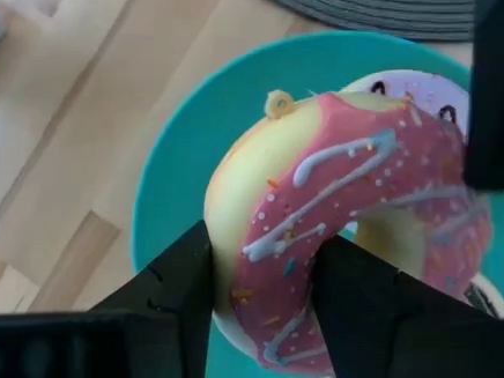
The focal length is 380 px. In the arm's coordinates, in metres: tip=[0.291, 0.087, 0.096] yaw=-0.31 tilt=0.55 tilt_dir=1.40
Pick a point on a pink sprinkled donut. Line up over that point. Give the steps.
Pink sprinkled donut: pixel (347, 157)
Where the gripper would land: (265, 240)
Error right in the picture ~ 0.019 m
Error up in the picture ~ 0.017 m
Picture right, in the arm's axes = (cos(yaw), sin(yaw)) = (cos(-0.31), sin(-0.31)) = (0.952, -0.305)
Picture up, in the arm's axes = (-sin(yaw), cos(yaw)) = (0.305, 0.952)
Move = error right * picture right + error up * picture up = 0.019 * (0.952, -0.305) + 0.017 * (0.305, 0.952) = (0.023, 0.010) m
New position = tip + move = (0.291, 0.087) + (0.023, 0.010) = (0.314, 0.097) m
Distance to move = sqrt(0.023**2 + 0.010**2) = 0.025 m
Lined up before the move (within 0.02 m)? 0.025 >= 0.02, so no
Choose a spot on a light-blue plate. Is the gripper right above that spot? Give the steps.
Light-blue plate: pixel (313, 61)
Where the gripper would land: (265, 240)
Error right in the picture ~ 0.026 m
Error up in the picture ~ 0.091 m
Picture right, in the arm's axes = (cos(yaw), sin(yaw)) = (cos(-0.31), sin(-0.31)) = (0.952, -0.305)
Picture up, in the arm's axes = (-sin(yaw), cos(yaw)) = (0.305, 0.952)
Move = error right * picture right + error up * picture up = 0.026 * (0.952, -0.305) + 0.091 * (0.305, 0.952) = (0.053, 0.079) m
New position = tip + move = (0.291, 0.087) + (0.053, 0.079) = (0.344, 0.166) m
Distance to move = sqrt(0.053**2 + 0.079**2) = 0.095 m
Lined up (within 0.02 m)? 0.095 >= 0.02, so no
